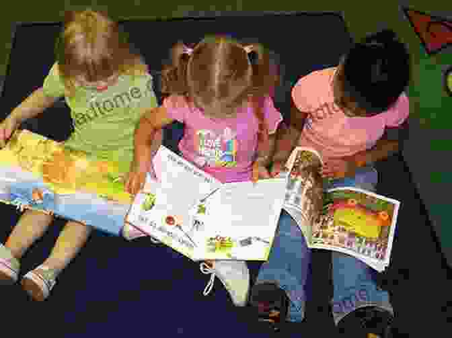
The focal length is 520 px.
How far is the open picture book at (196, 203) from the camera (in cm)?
126.2
